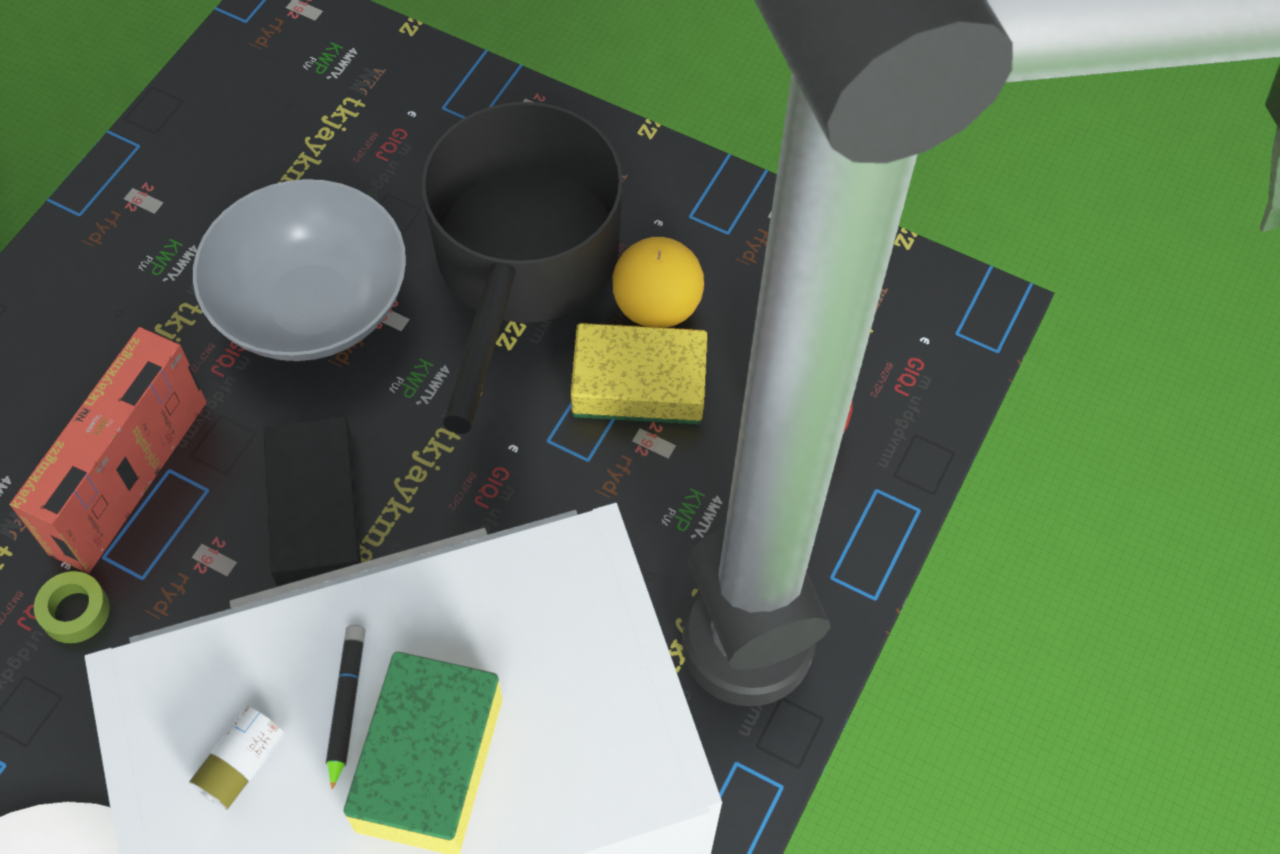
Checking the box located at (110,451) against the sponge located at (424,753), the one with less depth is the sponge.
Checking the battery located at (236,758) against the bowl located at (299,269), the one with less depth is the battery.
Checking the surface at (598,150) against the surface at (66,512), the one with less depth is the surface at (66,512).
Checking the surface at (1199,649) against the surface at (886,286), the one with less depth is the surface at (886,286).
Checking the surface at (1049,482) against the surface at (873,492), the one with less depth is the surface at (873,492).
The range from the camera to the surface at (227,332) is 134 cm.
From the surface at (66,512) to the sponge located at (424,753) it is 50 cm.
